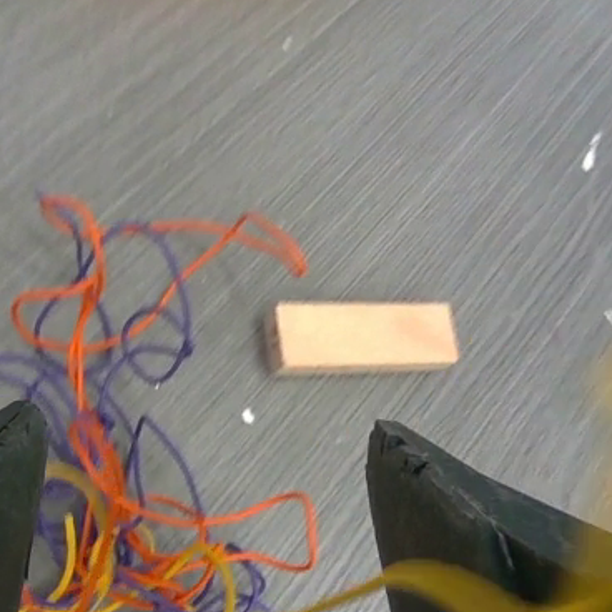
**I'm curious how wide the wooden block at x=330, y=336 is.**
about 2.7 centimetres

